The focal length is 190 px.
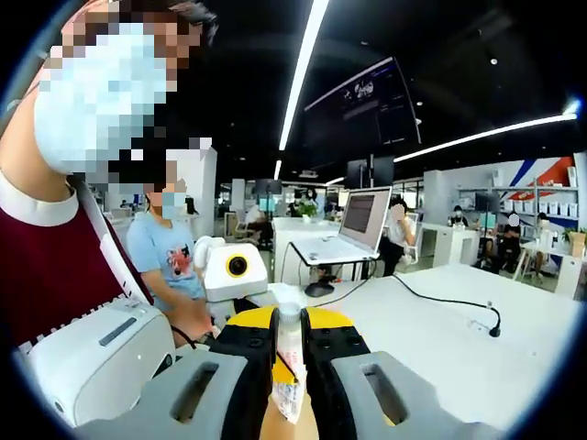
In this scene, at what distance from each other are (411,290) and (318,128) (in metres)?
0.824

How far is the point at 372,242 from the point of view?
643mm

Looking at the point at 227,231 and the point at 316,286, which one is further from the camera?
the point at 227,231

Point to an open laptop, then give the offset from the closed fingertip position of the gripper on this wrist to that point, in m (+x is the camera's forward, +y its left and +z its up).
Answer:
(356, 225), offset (0.662, -0.266, 0.036)

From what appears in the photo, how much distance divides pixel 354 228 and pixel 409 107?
0.537 metres

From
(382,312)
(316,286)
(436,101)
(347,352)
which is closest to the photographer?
(347,352)

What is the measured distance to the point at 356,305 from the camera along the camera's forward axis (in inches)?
19.68

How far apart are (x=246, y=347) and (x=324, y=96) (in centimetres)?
99.6

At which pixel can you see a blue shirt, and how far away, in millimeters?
(164, 260), 655 millimeters

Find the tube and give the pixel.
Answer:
[292,390]

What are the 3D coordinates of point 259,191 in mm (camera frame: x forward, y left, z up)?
(4299, 720, 665)

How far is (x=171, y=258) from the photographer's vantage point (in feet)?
2.249

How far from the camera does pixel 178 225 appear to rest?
0.800 meters

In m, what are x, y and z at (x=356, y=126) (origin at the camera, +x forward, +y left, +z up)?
(0.676, -0.261, 0.378)

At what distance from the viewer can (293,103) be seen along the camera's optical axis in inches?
95.46

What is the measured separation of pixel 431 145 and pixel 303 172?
3.598 meters

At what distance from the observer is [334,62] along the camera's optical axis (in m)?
1.852

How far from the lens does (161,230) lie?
0.686m

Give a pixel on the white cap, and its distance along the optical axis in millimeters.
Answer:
(289,321), 109 millimeters

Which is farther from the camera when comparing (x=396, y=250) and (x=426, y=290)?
(x=396, y=250)

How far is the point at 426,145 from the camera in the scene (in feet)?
11.462
